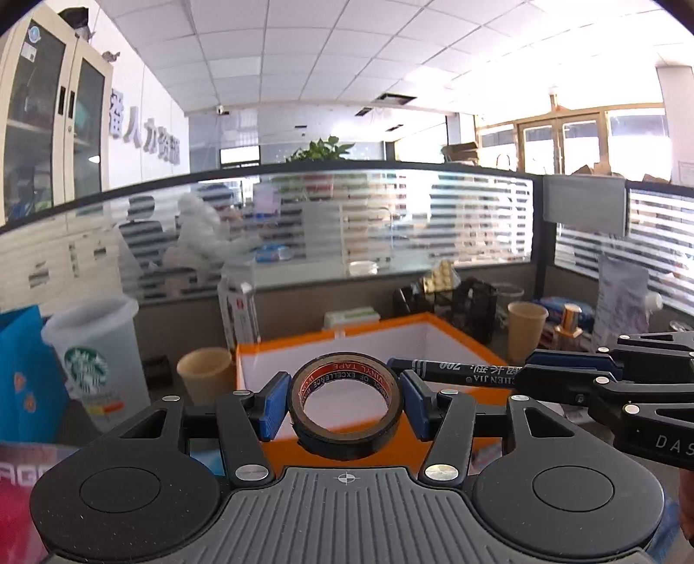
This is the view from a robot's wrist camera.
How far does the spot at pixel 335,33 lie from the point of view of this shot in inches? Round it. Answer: 88 inches.
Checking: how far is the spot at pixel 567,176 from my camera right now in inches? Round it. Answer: 23 inches.
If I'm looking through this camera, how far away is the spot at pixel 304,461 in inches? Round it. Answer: 10 inches.
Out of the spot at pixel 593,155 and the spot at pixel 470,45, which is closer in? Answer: The spot at pixel 470,45.
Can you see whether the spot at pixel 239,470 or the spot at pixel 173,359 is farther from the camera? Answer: The spot at pixel 173,359.
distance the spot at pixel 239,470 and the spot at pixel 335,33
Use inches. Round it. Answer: 130 inches.
